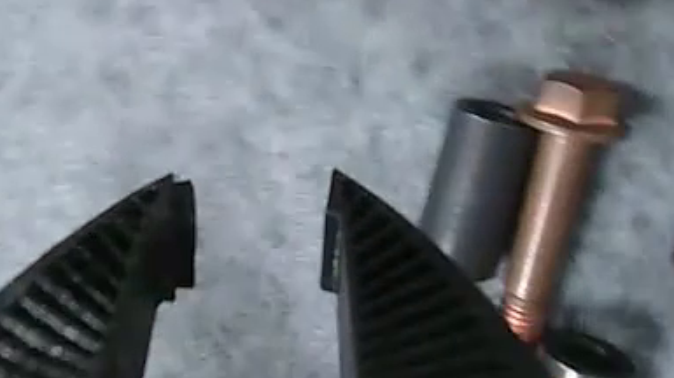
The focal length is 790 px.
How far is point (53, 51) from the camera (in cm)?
21.4
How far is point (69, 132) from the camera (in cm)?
21.6
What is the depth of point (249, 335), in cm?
19.7
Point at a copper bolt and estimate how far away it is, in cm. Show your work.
Location: (578, 107)
Edge pixels: (506, 284), (588, 75)
Size in pixels = √((588 - 506)² + (284 - 75)²) = 225 px
Actual size ≈ 4.2 cm
Distance from the camera = focal length · actual size / size in pixels = 790 · 4.2 / 225 = 14.7 cm
